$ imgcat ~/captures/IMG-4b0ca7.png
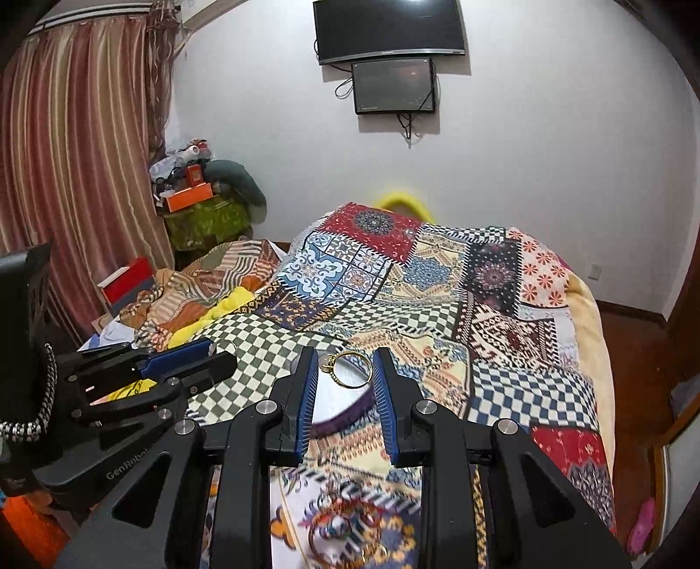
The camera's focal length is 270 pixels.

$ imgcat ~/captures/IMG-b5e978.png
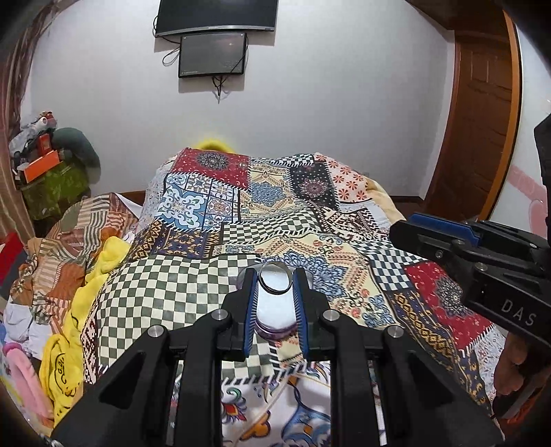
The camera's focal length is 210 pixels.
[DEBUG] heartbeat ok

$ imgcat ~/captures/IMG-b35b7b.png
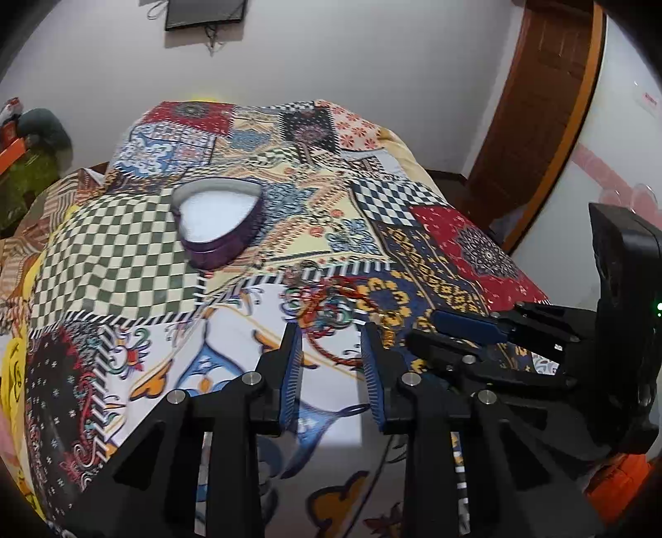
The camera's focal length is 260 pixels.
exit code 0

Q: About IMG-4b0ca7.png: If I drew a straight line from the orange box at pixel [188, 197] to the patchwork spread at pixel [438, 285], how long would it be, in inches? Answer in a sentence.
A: The distance separating the orange box at pixel [188, 197] and the patchwork spread at pixel [438, 285] is roughly 55.2 inches.
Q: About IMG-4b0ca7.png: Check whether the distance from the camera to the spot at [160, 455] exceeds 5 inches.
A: Nope
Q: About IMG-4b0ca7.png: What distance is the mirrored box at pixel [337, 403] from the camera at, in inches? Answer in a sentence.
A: Measured from the camera, the mirrored box at pixel [337, 403] is 10.6 inches away.
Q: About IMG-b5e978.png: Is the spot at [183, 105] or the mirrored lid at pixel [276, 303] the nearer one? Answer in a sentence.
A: Of the two, the spot at [183, 105] and the mirrored lid at pixel [276, 303], the one nearest the camera is the mirrored lid at pixel [276, 303].
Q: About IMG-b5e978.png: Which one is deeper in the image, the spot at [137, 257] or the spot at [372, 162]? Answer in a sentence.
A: Checking the spot at [372, 162] against the spot at [137, 257], the farther from the camera turns out to be the spot at [372, 162].
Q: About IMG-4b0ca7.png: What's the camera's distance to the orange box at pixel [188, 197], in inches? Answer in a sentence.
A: By my estimate, the orange box at pixel [188, 197] is 51.3 inches from the camera.
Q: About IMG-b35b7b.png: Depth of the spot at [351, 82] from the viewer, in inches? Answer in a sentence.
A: The spot at [351, 82] has a depth from the camera of 47.3 inches.
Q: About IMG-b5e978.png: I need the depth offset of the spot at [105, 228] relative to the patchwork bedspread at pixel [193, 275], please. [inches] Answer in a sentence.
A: The depth of the spot at [105, 228] minus the depth of the patchwork bedspread at pixel [193, 275] comes out to 14.6 inches.
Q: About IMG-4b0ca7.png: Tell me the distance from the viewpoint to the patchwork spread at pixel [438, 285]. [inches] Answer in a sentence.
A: In camera coordinates, the patchwork spread at pixel [438, 285] has a depth of 22.7 inches.
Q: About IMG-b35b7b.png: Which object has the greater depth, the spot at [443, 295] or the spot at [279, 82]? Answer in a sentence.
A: Seen from the camera, of the spot at [443, 295] and the spot at [279, 82] the further one is the spot at [279, 82].
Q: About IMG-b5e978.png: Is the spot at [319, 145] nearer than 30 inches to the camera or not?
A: Nope
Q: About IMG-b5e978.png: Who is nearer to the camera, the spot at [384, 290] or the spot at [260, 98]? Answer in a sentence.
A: Comparing the spot at [384, 290] with the spot at [260, 98], the nearer to the camera is the spot at [384, 290].
